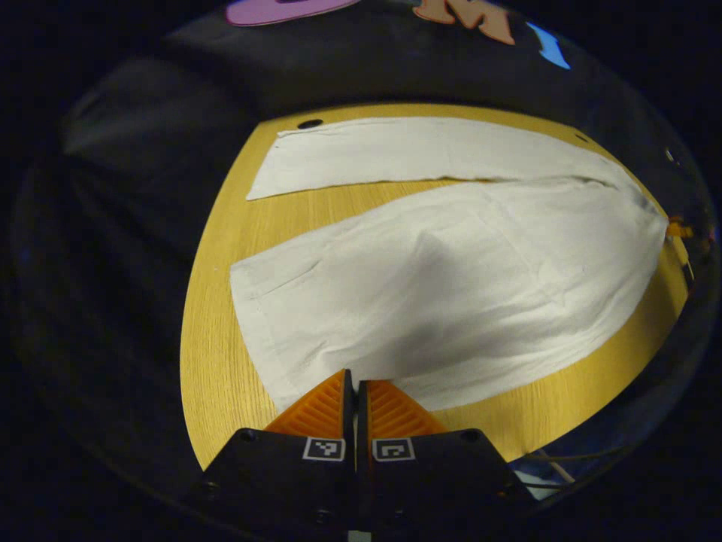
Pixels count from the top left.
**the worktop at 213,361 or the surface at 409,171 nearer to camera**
worktop at 213,361

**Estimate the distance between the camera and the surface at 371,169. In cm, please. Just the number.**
25.2

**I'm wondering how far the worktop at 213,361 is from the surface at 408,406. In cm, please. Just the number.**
15.8

